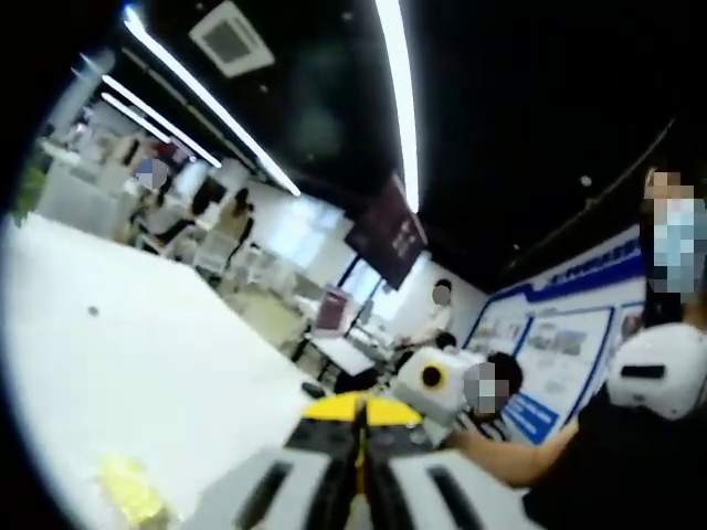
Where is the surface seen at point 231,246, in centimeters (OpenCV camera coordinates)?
(-164.0, -50.0, 250.5)

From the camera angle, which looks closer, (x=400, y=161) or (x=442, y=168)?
(x=442, y=168)

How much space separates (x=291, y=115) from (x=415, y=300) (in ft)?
13.21

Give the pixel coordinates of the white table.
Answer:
[144, 364]

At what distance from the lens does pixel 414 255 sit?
125.0 cm

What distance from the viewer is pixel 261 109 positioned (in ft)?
8.73

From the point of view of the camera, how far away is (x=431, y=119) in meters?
1.79

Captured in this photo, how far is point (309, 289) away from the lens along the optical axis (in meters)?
4.56

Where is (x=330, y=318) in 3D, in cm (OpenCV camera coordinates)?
(-15.2, 14.6, 105.7)

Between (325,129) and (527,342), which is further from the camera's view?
(325,129)

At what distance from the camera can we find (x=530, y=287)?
2457mm

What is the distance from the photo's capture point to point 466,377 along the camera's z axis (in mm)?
197

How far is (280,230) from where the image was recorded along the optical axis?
5.05 meters

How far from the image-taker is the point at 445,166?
234.6 centimetres

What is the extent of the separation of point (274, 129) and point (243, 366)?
415.0 cm

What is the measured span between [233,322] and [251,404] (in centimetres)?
46.3

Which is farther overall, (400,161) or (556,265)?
(400,161)

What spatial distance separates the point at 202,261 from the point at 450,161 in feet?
10.30
